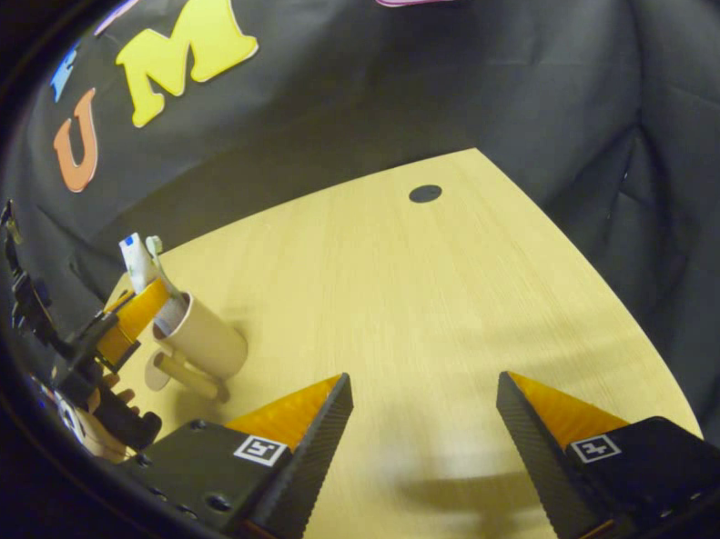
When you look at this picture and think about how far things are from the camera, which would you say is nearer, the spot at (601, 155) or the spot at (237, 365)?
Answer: The spot at (237, 365) is the nearer one.
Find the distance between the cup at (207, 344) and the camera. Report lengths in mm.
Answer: 278 mm from the camera.
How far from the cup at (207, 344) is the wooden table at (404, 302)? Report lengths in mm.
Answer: I get 217 mm.
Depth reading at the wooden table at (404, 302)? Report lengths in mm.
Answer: 298 mm.
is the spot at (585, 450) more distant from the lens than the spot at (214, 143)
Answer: no
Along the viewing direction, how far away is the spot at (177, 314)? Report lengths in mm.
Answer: Roughly 274 mm from the viewpoint.
